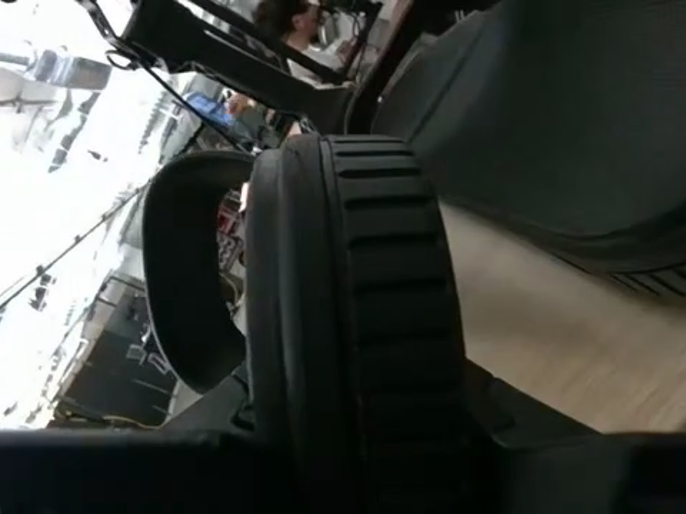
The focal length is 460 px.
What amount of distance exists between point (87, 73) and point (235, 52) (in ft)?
15.583

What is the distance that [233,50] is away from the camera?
512 mm

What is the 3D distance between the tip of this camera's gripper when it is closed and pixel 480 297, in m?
0.087

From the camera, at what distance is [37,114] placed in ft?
14.004

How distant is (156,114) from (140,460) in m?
5.327

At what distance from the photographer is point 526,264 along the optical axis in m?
0.166

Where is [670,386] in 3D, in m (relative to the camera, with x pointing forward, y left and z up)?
(0.105, -0.072, -0.028)

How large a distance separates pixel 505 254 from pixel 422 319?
130 mm

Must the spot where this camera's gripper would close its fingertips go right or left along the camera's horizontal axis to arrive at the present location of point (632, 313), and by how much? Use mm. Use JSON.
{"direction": "right", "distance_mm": 70}

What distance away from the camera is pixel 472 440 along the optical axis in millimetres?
61

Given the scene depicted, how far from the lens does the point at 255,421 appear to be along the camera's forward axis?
6.0 cm

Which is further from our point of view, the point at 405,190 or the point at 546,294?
the point at 546,294

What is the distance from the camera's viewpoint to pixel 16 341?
4.320m

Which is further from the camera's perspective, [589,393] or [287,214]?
[589,393]

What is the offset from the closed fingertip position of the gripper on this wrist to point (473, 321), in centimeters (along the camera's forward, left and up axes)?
(7.0, -4.7, -0.5)

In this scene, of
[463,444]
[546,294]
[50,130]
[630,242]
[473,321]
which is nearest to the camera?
[463,444]

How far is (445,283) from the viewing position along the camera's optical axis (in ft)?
0.209

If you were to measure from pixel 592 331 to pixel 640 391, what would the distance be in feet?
0.073

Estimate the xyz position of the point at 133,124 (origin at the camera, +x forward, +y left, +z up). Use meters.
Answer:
(4.723, 2.205, 1.390)

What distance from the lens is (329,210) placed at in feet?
0.219

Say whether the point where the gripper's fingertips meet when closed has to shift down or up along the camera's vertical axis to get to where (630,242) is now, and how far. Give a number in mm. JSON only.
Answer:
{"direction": "up", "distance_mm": 23}

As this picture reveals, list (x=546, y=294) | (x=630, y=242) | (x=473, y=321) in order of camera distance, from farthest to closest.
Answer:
(x=473, y=321) → (x=546, y=294) → (x=630, y=242)

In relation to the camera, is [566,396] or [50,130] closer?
[566,396]

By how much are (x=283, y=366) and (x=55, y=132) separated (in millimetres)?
5341

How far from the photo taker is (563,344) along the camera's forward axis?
13.7 cm

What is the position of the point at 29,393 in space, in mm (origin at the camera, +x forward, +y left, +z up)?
(4354, 3118, -1357)

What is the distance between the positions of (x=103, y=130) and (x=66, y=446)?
541.0 centimetres
